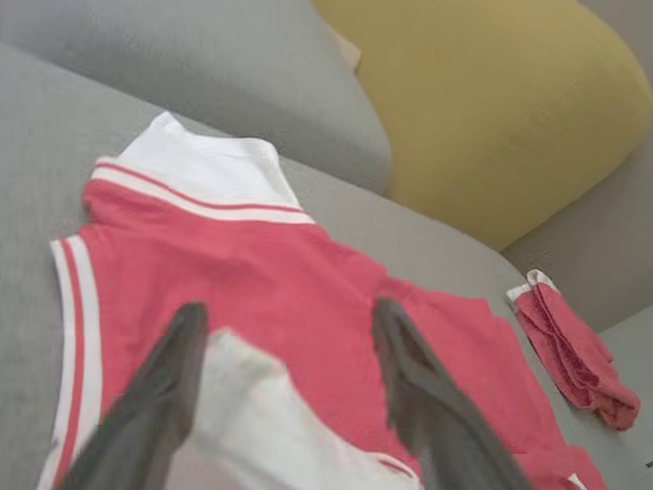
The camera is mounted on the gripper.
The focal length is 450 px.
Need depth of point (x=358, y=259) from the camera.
The depth is 32.7 centimetres.
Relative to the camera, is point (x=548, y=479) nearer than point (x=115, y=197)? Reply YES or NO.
NO
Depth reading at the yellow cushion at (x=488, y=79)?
Roughly 76.3 centimetres.
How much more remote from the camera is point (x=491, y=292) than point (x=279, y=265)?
My estimate is 25.3 centimetres.
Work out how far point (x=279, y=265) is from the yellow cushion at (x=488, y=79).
My estimate is 63.1 centimetres.
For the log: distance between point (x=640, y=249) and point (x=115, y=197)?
Roughly 90.2 centimetres in a straight line.
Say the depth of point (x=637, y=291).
It's about 90.3 centimetres away.
